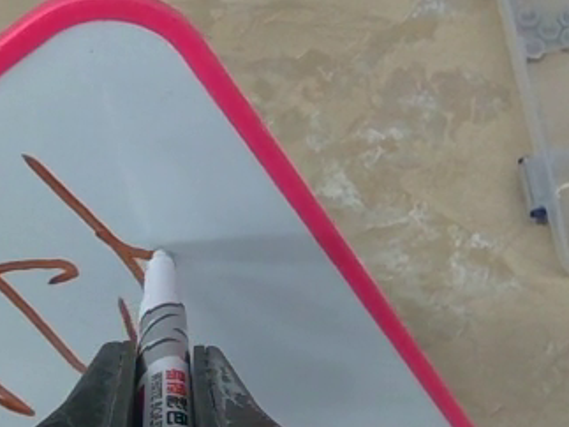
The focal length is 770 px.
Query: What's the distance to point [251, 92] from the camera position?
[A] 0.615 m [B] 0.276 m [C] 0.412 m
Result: C
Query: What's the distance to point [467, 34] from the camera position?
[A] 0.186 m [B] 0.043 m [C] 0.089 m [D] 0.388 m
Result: D
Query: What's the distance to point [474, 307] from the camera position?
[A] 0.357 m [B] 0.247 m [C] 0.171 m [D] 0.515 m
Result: A
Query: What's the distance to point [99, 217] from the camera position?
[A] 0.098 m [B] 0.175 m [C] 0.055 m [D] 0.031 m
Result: B
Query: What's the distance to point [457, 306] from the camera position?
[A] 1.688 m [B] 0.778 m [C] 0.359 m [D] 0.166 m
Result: C
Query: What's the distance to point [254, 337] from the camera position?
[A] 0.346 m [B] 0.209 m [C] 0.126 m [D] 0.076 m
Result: B
